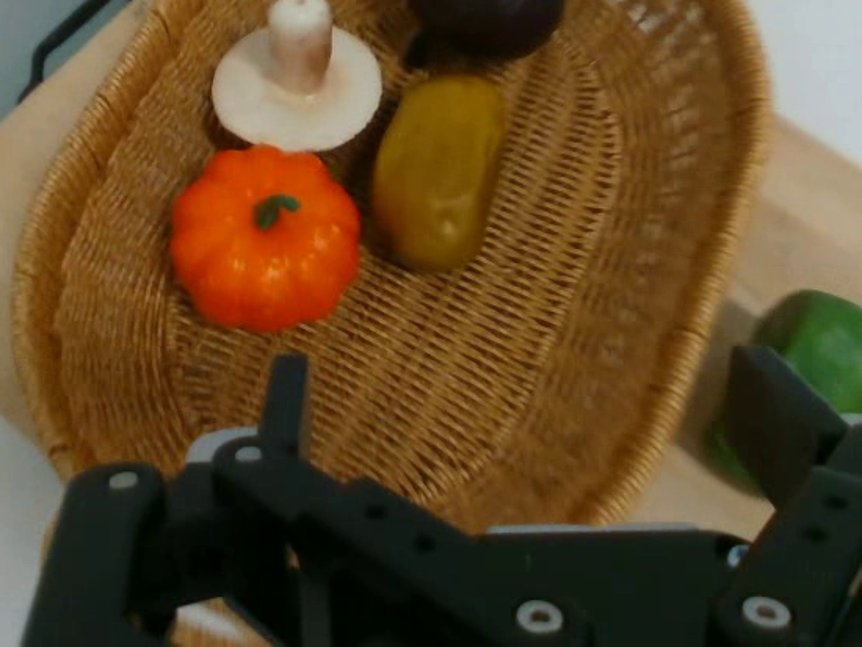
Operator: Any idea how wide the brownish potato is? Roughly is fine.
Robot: 54mm
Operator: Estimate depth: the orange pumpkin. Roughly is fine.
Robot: 393mm
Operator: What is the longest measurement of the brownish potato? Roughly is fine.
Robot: 91mm
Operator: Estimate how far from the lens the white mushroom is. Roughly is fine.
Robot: 422mm
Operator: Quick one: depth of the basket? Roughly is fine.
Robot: 370mm
